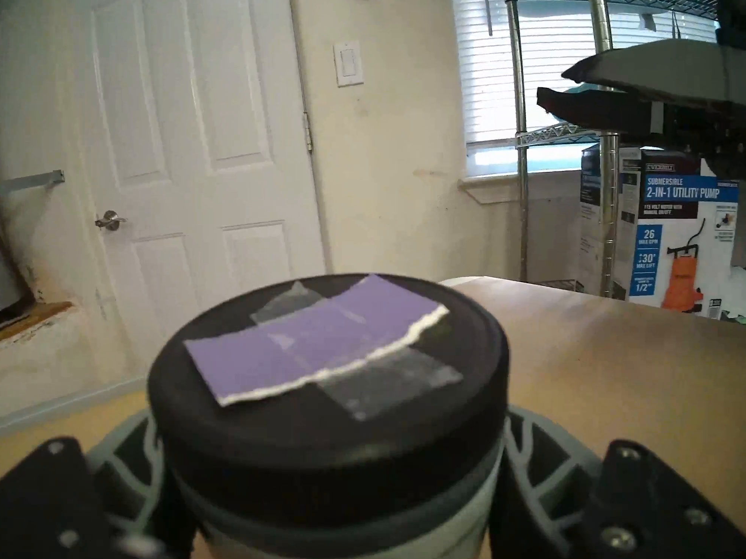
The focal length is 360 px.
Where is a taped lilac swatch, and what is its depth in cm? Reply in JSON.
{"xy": [314, 355], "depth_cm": 6.6}
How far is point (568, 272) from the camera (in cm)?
91.3
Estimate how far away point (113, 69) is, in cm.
102.6
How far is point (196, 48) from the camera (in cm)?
98.0
